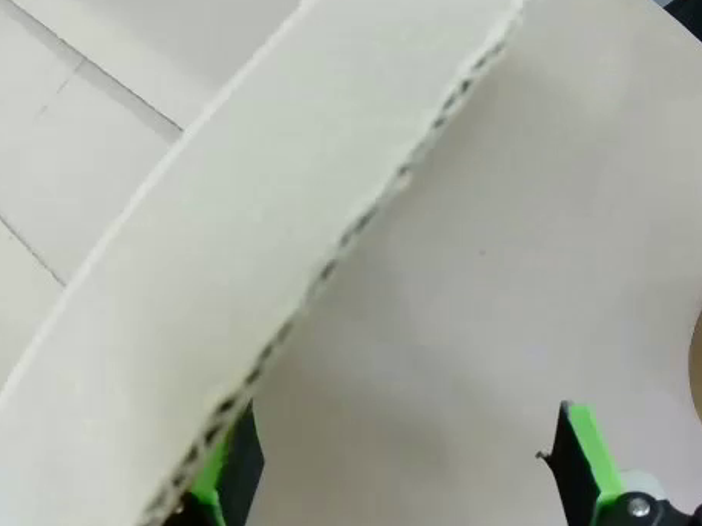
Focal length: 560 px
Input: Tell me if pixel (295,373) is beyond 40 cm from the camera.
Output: No
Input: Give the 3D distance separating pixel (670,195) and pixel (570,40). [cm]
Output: 10.9
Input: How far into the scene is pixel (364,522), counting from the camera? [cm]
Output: 24.3
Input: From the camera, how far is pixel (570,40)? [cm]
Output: 29.0
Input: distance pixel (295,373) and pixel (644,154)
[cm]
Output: 22.9
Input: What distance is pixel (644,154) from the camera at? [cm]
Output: 28.2
